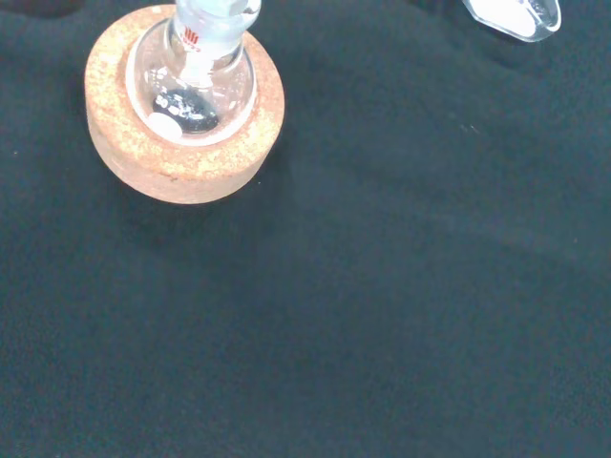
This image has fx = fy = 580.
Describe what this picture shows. A clear glass flask sits in a round cork ring on a dark surface, with part of a clear dish holding something white at the top right.
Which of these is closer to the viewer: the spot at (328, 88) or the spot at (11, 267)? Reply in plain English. It looks like the spot at (11, 267) is nearer.
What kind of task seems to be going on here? It looks like a robot or hand-held gripper is working with laboratory equipment, though the exact step isn't clear.
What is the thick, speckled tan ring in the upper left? It is a cork ring used as a stand.
